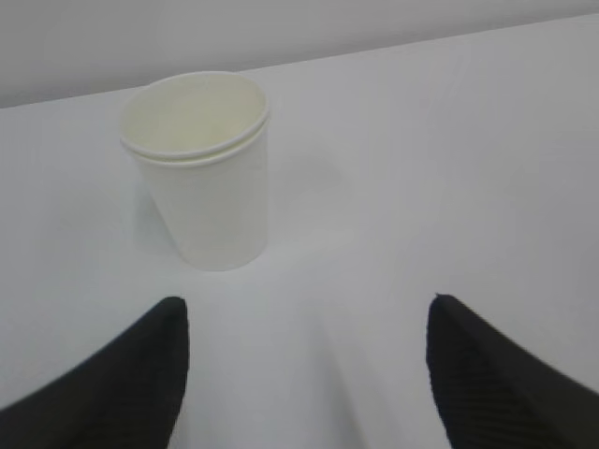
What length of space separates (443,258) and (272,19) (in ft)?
0.968

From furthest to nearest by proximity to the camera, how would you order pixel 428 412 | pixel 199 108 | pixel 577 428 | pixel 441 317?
pixel 199 108
pixel 428 412
pixel 441 317
pixel 577 428

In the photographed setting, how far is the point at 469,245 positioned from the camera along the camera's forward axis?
25.4cm

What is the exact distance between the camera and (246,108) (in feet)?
0.767

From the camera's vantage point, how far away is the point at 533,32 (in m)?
0.463

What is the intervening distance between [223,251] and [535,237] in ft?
0.561

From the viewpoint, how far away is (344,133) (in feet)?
1.131

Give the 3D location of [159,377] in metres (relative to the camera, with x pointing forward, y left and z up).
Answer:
(0.092, 0.028, -0.033)

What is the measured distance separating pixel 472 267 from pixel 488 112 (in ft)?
0.536

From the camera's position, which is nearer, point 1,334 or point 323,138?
point 1,334

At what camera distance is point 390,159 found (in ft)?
1.043

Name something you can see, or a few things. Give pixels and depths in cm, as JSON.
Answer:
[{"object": "cup", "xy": [201, 172], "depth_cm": 19.8}]

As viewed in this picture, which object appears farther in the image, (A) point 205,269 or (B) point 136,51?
(B) point 136,51

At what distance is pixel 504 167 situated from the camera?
0.303m

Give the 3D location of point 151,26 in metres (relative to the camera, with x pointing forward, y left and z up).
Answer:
(0.409, 0.131, 0.161)

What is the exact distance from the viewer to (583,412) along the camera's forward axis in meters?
0.067

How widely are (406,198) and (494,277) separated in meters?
0.072

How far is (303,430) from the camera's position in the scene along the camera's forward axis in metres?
0.185
